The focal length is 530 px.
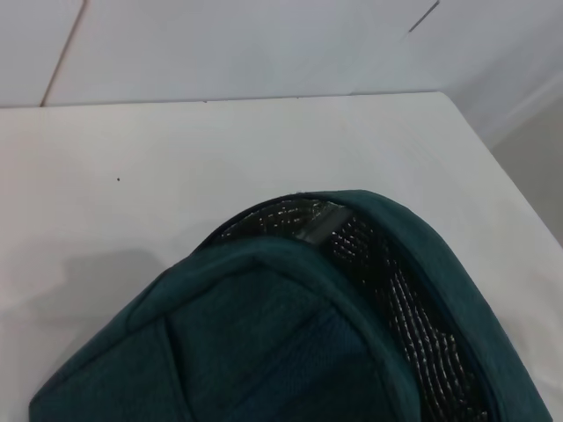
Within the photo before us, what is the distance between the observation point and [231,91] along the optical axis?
1.650ft

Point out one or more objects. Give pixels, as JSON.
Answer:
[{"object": "bag", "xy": [265, 352]}]

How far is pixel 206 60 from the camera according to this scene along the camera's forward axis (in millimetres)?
436

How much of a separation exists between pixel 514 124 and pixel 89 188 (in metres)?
1.245

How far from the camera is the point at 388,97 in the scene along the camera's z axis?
0.720 metres

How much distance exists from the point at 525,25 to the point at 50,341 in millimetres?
716

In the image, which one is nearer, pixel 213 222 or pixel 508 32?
pixel 213 222

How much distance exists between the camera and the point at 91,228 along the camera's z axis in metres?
0.357

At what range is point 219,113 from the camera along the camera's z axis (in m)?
0.499

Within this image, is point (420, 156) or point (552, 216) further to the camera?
point (552, 216)

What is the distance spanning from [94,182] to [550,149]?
137.2 cm

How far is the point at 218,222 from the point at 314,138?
7.49 inches

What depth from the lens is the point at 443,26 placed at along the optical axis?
60.7cm

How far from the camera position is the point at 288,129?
552 mm

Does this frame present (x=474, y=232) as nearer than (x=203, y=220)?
No

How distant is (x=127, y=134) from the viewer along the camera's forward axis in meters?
0.420

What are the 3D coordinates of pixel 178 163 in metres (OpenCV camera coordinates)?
(-0.079, -0.041, 0.435)

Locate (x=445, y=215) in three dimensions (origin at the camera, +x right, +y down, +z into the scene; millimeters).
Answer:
(205, 3, 650)
